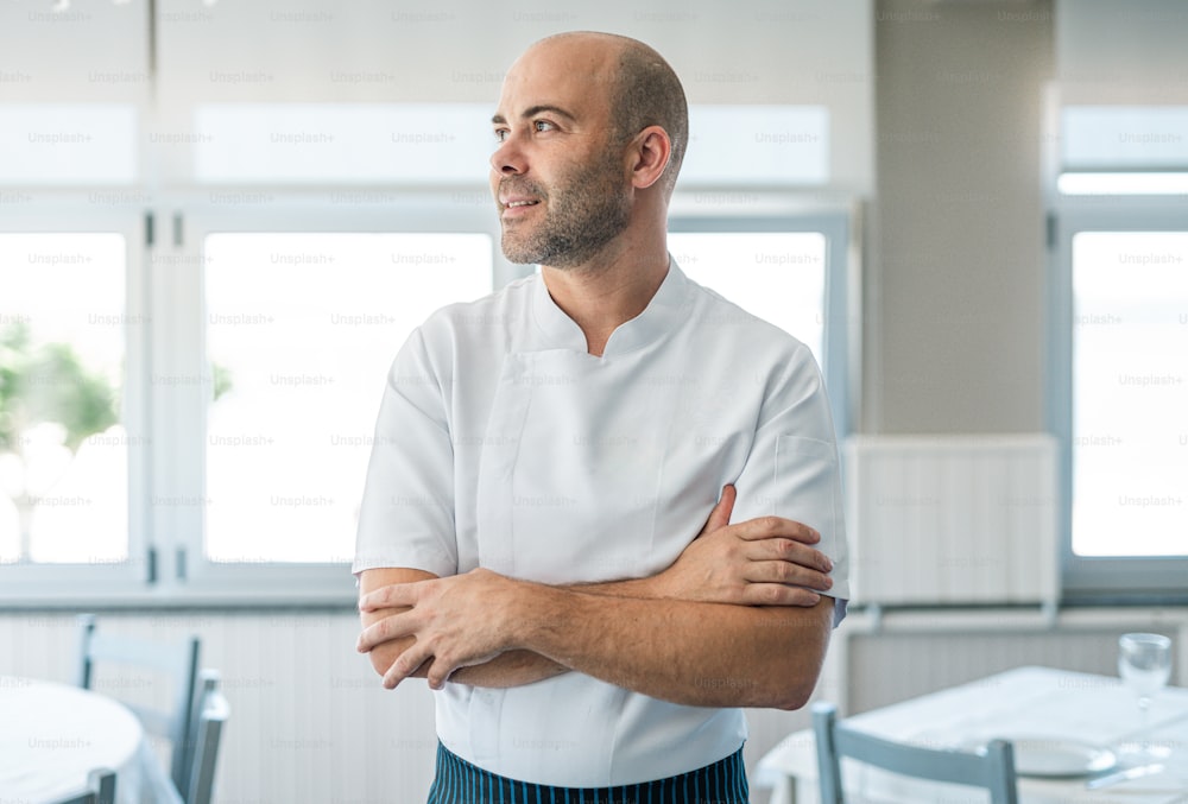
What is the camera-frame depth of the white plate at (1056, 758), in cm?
204.5
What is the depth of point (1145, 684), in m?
2.203
